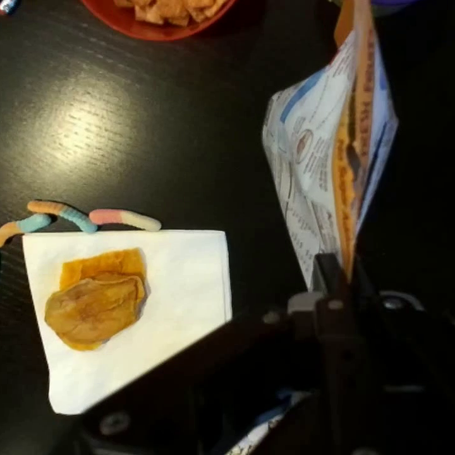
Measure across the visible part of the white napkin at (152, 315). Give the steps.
Physical size ~ 16.6 cm
Endpoints: (38, 325), (231, 309)
Apparent size = sqrt((231 - 38)**2 + (325 - 309)**2) = 194 px
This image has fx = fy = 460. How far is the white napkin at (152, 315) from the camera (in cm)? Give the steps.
Distance from the camera = focal length * physical size / apparent size = 460 * 16.6 / 194 = 39.4 cm
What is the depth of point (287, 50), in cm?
32.5
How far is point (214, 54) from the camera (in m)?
0.328
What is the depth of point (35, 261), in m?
0.376
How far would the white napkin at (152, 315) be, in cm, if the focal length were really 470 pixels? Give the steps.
Distance from the camera = focal length * physical size / apparent size = 470 * 16.6 / 194 = 40.2 cm
